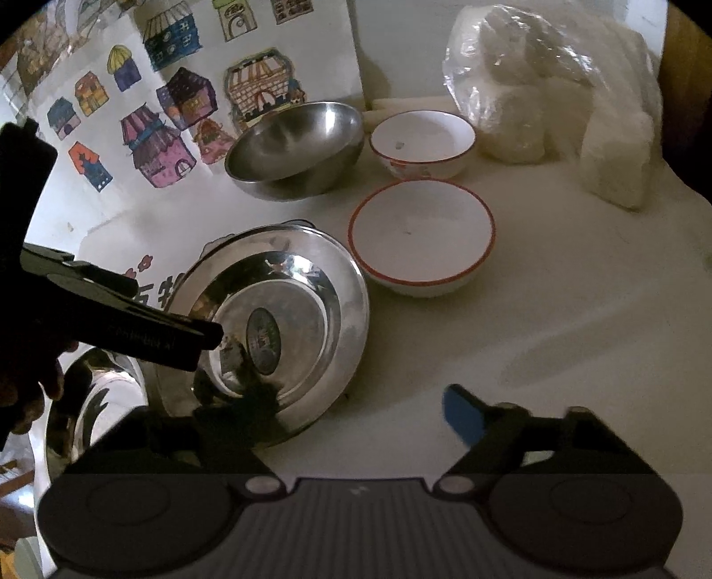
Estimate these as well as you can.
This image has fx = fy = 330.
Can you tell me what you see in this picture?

I see a pale tabletop with metal and white bowls and dishes, a clear plastic bag of pale items, and a sheet of colourful little building drawings behind them, with gripper parts in the foreground.

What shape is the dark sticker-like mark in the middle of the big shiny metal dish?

Oval.

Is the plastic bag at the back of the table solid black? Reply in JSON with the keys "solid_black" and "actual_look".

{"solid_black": false, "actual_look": "clear, see-through plastic"}

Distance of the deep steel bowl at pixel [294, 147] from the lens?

28.7 centimetres

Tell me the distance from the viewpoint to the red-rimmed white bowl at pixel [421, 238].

23.3 centimetres

